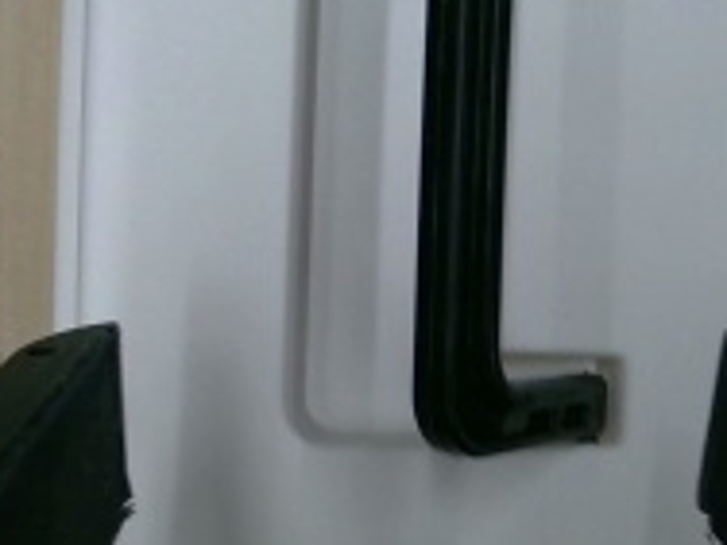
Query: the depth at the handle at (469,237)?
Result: 12.8 centimetres
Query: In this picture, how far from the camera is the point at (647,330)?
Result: 14.9 centimetres
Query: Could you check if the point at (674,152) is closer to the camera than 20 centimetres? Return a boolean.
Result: true
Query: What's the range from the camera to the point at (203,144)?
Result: 13.2 centimetres
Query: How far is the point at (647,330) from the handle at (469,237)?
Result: 4.3 centimetres
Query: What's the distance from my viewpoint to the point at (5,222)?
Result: 26.0 centimetres
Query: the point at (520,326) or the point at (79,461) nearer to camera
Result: the point at (79,461)
